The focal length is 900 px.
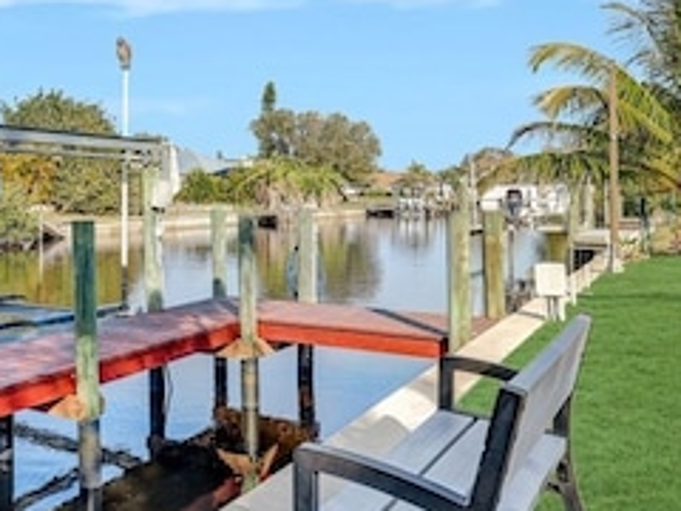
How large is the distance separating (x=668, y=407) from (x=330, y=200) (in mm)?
68840

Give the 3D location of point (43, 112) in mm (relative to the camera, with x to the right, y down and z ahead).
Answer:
(-22809, -11122, 66421)

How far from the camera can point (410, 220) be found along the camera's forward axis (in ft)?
237

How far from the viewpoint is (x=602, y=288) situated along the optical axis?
17.2 meters

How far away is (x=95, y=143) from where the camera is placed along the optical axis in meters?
8.44

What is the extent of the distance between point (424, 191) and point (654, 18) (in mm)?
57152

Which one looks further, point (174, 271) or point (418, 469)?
point (174, 271)

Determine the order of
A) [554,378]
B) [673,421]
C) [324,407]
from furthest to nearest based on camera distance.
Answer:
1. [324,407]
2. [673,421]
3. [554,378]

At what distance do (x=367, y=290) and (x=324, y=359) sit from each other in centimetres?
937

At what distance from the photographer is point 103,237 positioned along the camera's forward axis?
148 ft

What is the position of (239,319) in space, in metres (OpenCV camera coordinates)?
(-1.13, 0.70, 9.99)

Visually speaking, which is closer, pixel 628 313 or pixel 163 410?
pixel 163 410

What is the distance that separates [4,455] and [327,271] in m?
23.2

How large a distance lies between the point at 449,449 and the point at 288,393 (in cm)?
875

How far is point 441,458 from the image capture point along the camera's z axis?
407 cm

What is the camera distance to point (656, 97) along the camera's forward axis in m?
23.7

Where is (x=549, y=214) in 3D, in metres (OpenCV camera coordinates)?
(12.35, -2.69, 61.12)

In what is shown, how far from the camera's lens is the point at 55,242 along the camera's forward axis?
4562 centimetres

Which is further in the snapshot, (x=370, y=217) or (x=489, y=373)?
(x=370, y=217)

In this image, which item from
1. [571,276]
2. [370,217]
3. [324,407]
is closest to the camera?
[324,407]

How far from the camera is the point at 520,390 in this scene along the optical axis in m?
2.95

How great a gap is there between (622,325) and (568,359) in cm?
882

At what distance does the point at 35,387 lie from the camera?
6748 millimetres
